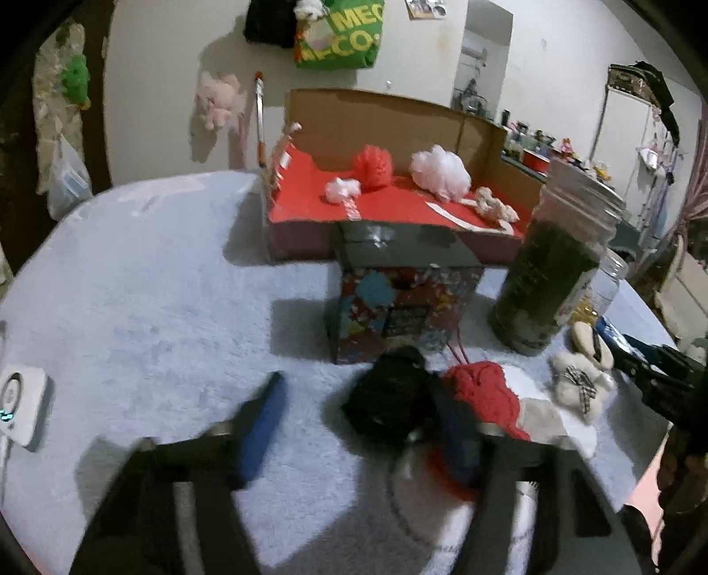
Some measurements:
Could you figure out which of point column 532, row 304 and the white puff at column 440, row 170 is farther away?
the white puff at column 440, row 170
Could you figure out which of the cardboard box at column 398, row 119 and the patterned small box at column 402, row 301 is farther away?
the cardboard box
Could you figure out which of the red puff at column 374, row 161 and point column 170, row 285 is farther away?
the red puff at column 374, row 161
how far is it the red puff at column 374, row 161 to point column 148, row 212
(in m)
0.292 m
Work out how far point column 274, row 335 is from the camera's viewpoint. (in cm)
15.1 cm
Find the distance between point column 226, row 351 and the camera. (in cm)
13.8 cm
